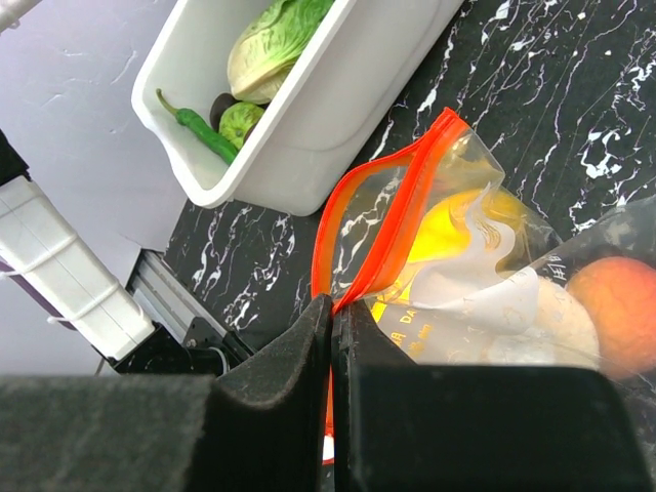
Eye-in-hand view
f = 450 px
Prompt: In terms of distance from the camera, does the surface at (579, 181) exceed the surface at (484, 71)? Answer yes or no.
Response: no

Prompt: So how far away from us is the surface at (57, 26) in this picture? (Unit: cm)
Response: The camera sees the surface at (57, 26) at a depth of 60.0 cm.

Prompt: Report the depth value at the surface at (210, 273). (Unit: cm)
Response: In this image, the depth of the surface at (210, 273) is roughly 65.3 cm.

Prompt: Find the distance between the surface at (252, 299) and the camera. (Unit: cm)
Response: The z-distance from the camera to the surface at (252, 299) is 57.7 cm.

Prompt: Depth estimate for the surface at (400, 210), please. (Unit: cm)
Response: The distance from the camera to the surface at (400, 210) is 14.5 cm.

